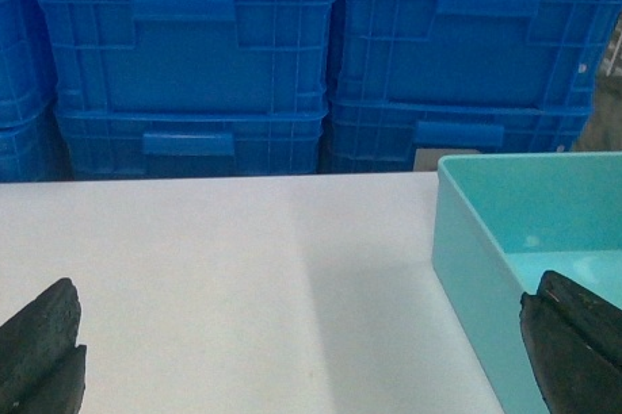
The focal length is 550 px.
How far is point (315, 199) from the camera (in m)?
0.568
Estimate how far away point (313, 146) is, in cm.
64.8
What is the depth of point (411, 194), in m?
0.575
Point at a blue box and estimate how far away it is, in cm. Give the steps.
Location: (228, 39)
Opposite edges: (46, 15), (328, 17)
Apparent size = sqrt((328 - 46)^2 + (17 - 15)^2) = 282 px
Real size ≈ 29.0 cm
Distance = focal length * real size / apparent size = 550 * 29.0 / 282 = 56.6 cm
